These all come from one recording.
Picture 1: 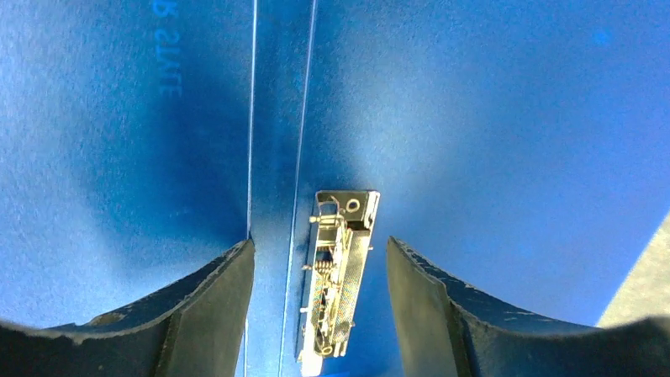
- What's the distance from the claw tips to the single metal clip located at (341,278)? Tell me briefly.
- About 0.029 metres.
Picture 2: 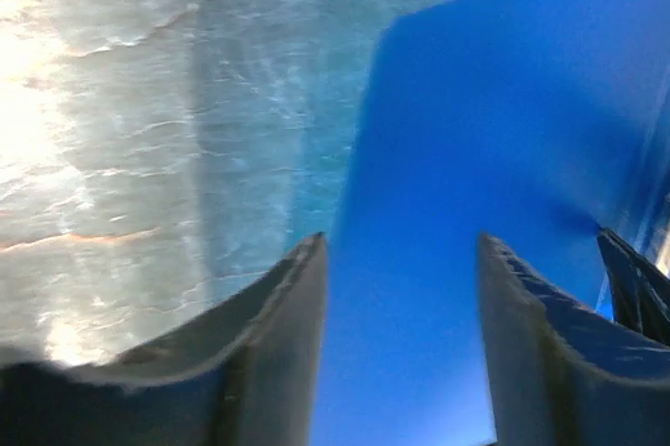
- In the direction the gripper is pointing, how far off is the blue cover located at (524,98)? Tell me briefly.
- 0.119 metres along the approach axis.
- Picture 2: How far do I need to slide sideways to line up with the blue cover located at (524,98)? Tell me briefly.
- Maybe 0.058 metres right.
